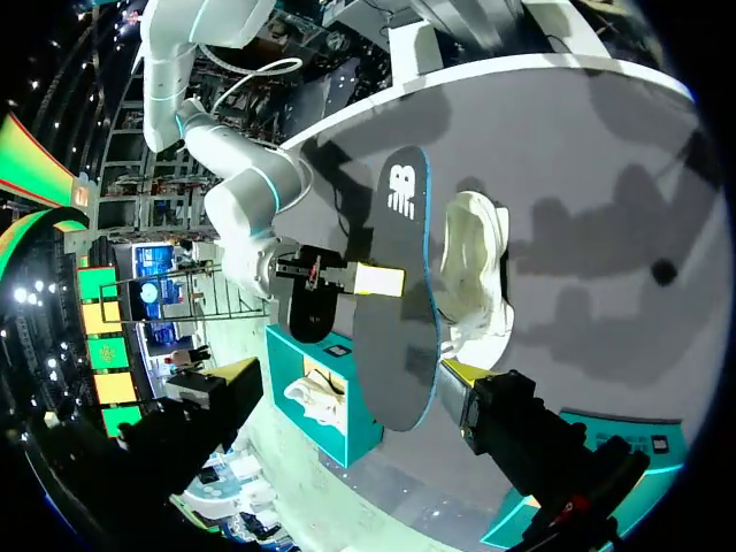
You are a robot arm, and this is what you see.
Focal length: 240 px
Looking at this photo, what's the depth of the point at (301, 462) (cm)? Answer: 267.7
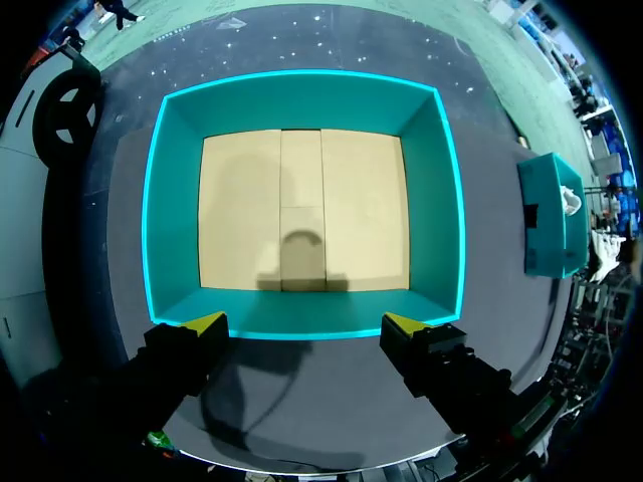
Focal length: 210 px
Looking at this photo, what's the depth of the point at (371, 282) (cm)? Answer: 33.0
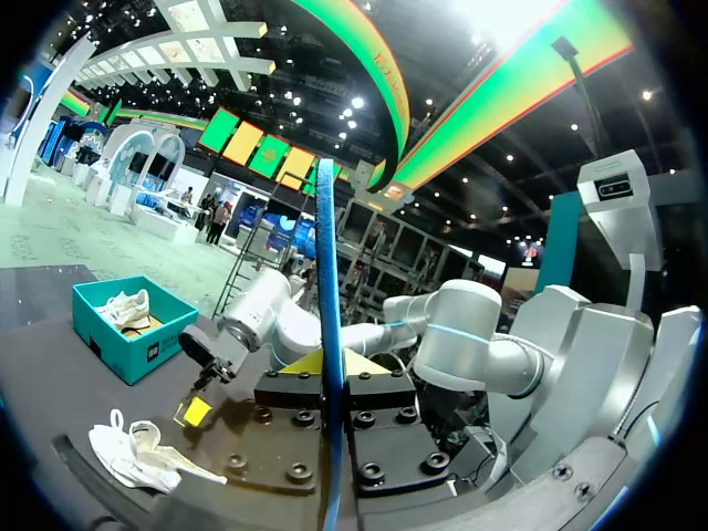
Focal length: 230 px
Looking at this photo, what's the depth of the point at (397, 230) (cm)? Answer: 239.5
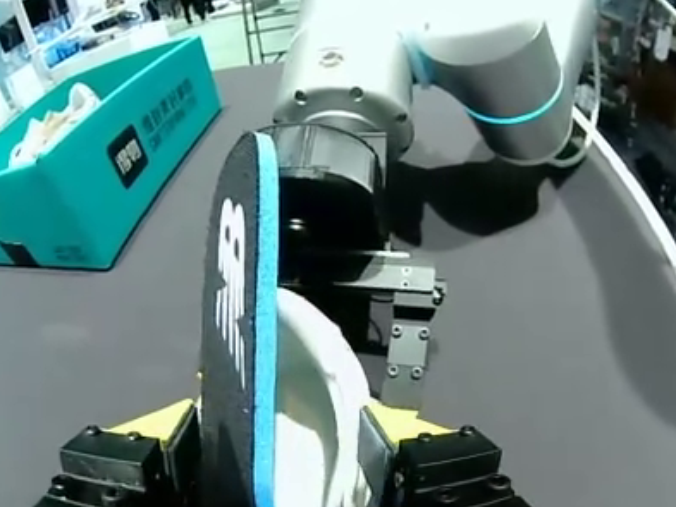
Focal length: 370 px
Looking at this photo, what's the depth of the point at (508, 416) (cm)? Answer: 20.4
